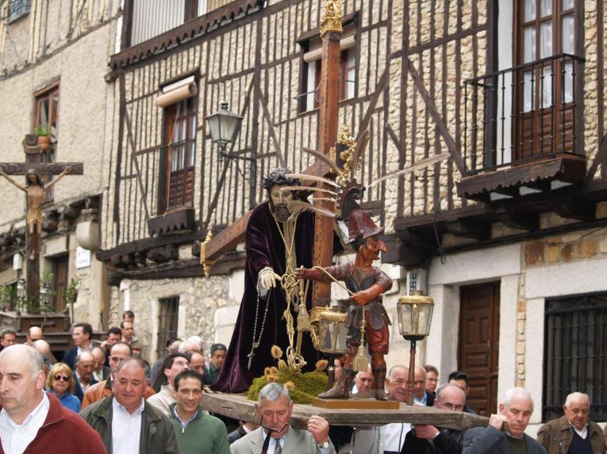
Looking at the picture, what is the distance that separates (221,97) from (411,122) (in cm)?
645

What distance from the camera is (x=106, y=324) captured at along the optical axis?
3115cm

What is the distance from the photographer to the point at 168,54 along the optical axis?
28.7 metres

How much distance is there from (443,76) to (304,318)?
9.55m

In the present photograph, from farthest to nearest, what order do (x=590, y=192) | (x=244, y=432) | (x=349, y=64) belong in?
(x=349, y=64), (x=590, y=192), (x=244, y=432)

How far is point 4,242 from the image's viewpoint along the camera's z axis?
36.8 m

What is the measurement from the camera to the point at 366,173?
2205 cm

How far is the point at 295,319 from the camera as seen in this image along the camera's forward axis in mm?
11646

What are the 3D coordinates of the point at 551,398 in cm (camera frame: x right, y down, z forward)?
(242, 168, 1870)

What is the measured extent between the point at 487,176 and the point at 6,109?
20765 millimetres

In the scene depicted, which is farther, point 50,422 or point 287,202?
point 287,202

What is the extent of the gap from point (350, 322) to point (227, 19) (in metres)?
16.7

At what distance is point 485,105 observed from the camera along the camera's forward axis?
63.6ft

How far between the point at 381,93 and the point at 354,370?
11.9 m

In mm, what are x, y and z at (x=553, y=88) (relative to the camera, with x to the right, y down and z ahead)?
(2445, -1358, 18768)

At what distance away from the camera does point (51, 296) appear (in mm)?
31344

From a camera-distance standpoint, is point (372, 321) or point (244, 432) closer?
point (372, 321)

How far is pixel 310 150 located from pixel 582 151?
751cm

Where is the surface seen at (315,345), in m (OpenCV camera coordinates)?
(0.07, 0.68, 10.97)

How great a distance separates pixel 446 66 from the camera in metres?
20.3

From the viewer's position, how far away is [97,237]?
31104mm

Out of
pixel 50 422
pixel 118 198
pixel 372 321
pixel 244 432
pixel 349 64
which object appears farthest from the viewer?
pixel 118 198

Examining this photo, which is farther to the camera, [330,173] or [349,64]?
[349,64]
